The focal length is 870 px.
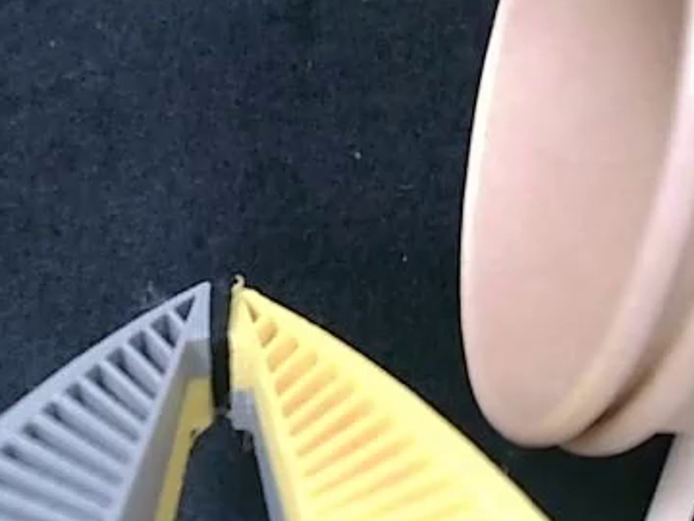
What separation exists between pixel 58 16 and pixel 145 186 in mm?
31

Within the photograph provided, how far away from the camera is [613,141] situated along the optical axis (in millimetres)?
133

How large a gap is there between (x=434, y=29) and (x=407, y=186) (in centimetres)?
2.5

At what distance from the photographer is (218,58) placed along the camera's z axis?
136 millimetres

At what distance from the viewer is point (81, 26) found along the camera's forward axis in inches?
5.27

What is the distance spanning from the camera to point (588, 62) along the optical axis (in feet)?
0.436

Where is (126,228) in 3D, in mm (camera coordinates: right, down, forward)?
(-34, -5, 134)

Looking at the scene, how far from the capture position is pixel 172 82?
0.443ft

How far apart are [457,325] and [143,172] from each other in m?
0.054

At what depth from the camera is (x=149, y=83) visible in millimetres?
135

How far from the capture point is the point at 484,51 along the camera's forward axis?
0.452 ft

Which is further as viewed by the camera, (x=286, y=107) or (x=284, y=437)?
(x=286, y=107)

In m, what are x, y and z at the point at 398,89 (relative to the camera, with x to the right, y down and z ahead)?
(0.008, -0.027, 0.137)

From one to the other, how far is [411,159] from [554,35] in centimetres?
2.8

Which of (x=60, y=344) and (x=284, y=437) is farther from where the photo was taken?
(x=60, y=344)

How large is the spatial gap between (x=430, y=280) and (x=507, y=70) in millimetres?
34

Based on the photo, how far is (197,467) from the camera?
0.135 m

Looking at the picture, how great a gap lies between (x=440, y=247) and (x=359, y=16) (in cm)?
3.9

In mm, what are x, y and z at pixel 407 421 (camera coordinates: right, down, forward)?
(7, 18, 104)

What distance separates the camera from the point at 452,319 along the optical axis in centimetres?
13.8
